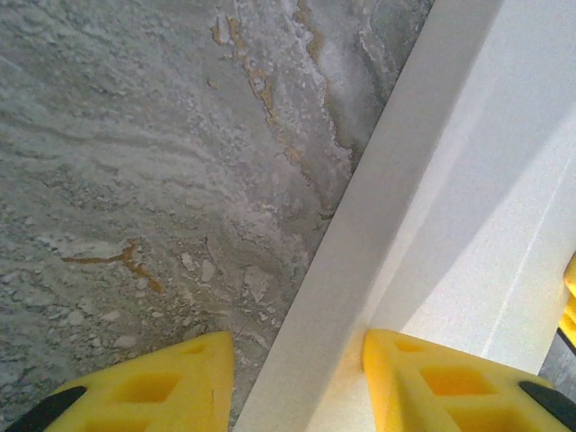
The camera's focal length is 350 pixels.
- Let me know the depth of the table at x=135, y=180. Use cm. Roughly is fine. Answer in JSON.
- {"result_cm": 7}
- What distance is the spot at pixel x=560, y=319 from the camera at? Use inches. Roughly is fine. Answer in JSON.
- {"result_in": 7}
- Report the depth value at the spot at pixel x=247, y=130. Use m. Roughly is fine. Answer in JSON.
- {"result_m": 0.09}
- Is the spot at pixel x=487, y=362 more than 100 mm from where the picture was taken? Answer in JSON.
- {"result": false}
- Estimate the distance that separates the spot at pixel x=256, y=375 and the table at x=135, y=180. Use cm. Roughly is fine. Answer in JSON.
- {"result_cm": 7}
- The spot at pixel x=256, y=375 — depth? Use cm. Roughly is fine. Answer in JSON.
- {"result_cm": 11}
